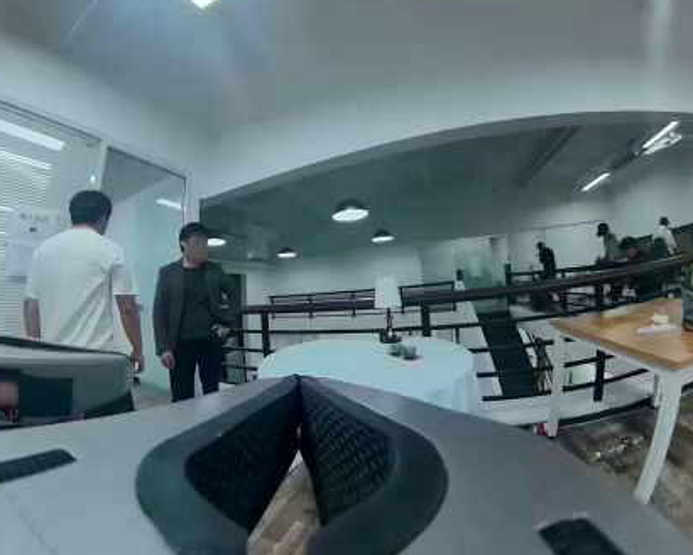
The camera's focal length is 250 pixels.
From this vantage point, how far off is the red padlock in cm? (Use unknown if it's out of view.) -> unknown
Let me know the depth of the round table. In cm, please. (Use unknown if it's out of view.) -> 111
Quick one: depth of point (416, 362) in cm? -> 107
